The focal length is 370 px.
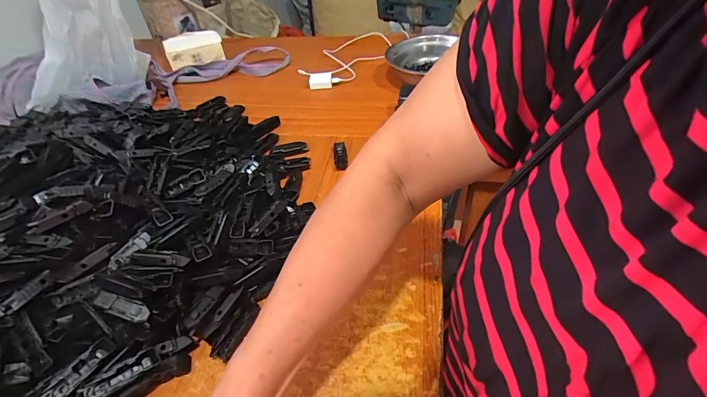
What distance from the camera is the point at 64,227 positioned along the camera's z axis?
0.413 meters

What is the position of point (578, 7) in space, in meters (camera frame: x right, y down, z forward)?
(0.101, -0.086, 0.165)

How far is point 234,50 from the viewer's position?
1.106 m

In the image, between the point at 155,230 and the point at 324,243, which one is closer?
the point at 324,243

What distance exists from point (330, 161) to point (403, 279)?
0.250 m

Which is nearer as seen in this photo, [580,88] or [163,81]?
[580,88]

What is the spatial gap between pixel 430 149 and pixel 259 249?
287 mm

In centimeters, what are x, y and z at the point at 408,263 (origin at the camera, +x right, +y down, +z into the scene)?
(6.8, 8.0, 45.5)

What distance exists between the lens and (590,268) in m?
0.162

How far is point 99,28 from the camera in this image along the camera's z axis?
739mm

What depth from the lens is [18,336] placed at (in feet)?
1.156

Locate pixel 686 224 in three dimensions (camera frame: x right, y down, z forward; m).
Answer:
(0.120, 0.009, 0.133)

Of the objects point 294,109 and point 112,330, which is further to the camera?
point 294,109

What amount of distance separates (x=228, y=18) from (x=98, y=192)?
1053 mm

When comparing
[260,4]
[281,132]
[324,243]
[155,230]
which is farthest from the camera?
[260,4]

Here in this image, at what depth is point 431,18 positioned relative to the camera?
110.8 cm

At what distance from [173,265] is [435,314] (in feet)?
0.987

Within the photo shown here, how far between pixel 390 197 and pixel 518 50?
14.3 centimetres

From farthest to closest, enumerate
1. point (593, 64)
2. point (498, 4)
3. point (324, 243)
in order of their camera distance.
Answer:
point (324, 243)
point (498, 4)
point (593, 64)

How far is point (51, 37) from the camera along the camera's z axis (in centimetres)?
70.3

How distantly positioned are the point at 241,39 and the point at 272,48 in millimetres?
221

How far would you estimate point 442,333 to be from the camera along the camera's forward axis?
0.388 m

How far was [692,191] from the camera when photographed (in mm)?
132
